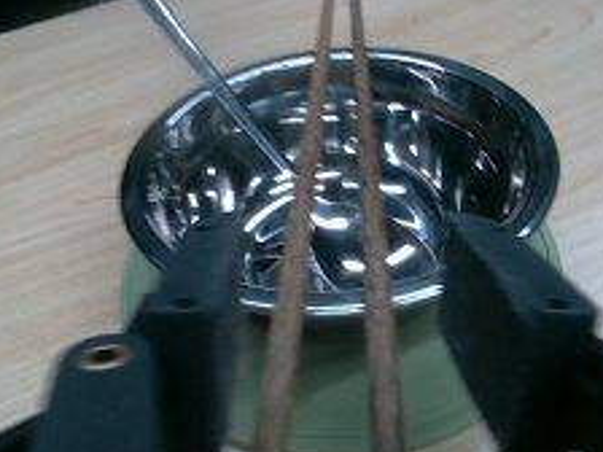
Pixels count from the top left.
Input: Need depth of the surface at (345, 364) from the camera. [millimetres] Reply in plain English.
Output: It's roughly 183 mm from the lens.
Input: Estimate the distance from the camera to the shiny steel bowl at (442, 135). [millimetres] Reply in plain English.
Output: I'd estimate 215 mm.
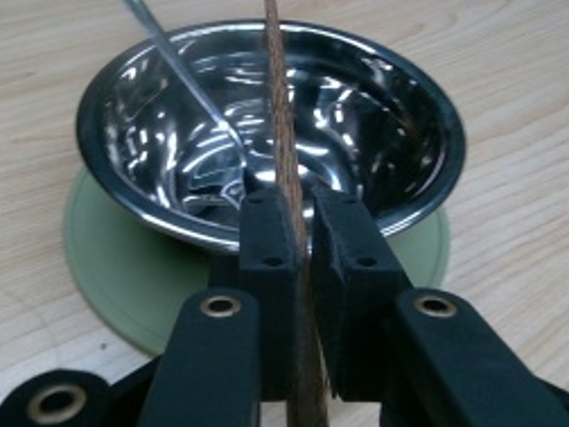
Input: Need depth of the spoon at (147, 28) from the camera. [millimetres] Reply in plain English.
Output: It's roughly 197 mm from the lens.
Input: Estimate the distance from the camera to the steel bowl at (380, 125). [millimetres] Reply in plain English.
Output: I'd estimate 205 mm.
